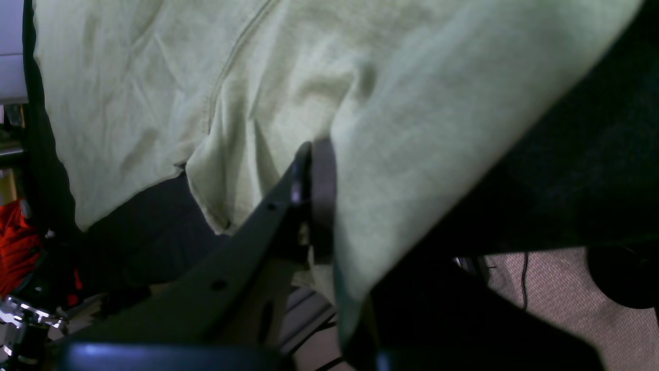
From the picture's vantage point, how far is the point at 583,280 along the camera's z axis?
2.209ft

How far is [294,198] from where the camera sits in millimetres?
88

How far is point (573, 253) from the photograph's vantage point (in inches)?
26.56

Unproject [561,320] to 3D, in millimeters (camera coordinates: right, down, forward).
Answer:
(600, 346, 719)

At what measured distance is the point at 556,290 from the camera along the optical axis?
0.710 meters

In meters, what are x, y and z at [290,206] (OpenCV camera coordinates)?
(-0.012, 0.006, 0.085)

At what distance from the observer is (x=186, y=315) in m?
0.049

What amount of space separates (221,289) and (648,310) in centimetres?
95.2

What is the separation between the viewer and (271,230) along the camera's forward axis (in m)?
0.074

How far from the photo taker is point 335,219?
91 millimetres

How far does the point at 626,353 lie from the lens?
0.650m

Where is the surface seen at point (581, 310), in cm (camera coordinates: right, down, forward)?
(62.2, 30.9, 68.8)

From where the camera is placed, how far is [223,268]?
2.45 inches
